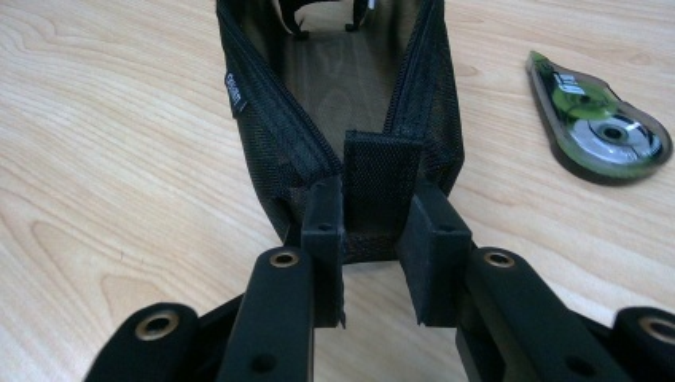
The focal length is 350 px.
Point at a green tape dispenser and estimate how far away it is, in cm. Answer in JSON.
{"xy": [612, 147], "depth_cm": 16.5}
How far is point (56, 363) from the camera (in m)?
0.137
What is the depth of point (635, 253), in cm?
14.8
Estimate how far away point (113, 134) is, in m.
0.215
